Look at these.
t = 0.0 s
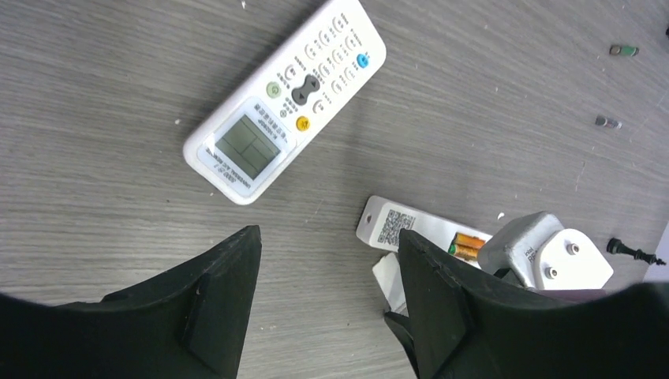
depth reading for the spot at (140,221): 7 inches.
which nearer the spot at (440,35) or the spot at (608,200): The spot at (440,35).
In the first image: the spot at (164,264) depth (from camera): 8 inches.
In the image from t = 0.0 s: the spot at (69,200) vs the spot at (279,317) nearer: The spot at (69,200).
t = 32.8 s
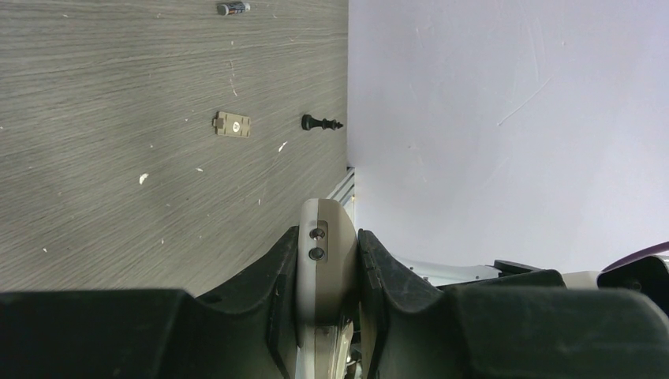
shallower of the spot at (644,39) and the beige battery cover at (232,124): The beige battery cover at (232,124).
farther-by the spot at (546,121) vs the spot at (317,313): 21 inches.
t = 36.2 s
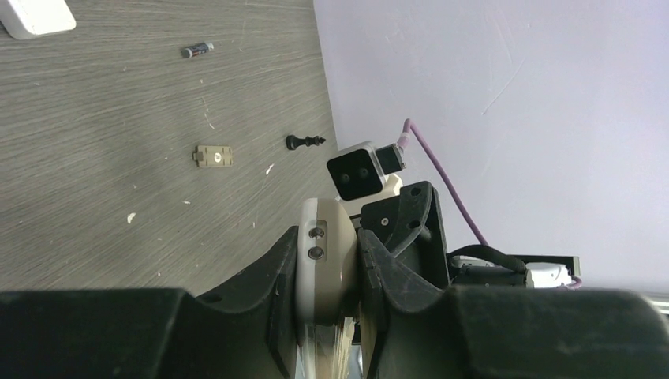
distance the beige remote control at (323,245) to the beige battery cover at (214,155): 13 inches.
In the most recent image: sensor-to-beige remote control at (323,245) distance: 4 inches.
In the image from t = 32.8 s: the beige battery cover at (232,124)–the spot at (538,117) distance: 22 inches.
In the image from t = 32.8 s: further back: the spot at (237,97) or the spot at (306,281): The spot at (237,97).
